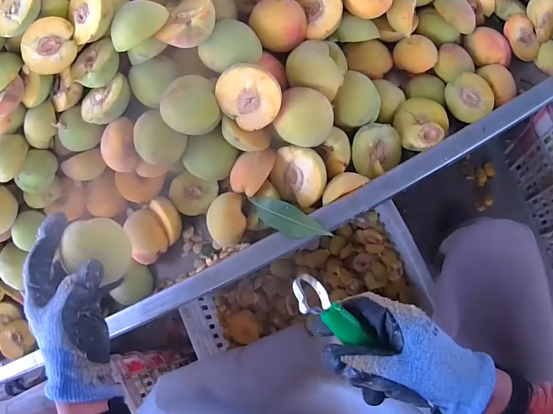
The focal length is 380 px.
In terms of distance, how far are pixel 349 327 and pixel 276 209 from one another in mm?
149

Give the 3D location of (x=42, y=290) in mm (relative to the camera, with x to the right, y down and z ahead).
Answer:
(-202, 72, 277)

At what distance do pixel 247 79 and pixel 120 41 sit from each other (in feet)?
0.432

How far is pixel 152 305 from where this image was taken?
37.5cm

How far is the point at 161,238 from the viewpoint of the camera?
412 millimetres

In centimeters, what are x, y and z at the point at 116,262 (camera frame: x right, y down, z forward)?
(-13.6, 4.7, 29.8)

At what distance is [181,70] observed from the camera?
15.02 inches

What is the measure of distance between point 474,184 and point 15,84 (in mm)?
881

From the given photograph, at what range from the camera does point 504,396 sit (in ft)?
0.722

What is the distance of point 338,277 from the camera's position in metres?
0.585

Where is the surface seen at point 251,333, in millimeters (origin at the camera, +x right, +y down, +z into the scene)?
(-37, 206, 589)

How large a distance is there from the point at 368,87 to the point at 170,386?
1.525 ft

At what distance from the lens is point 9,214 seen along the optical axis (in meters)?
0.380

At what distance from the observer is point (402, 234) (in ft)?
1.703

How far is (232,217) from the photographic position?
1.290 feet

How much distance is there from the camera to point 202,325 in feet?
1.886

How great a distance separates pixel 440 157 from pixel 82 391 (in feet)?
1.307
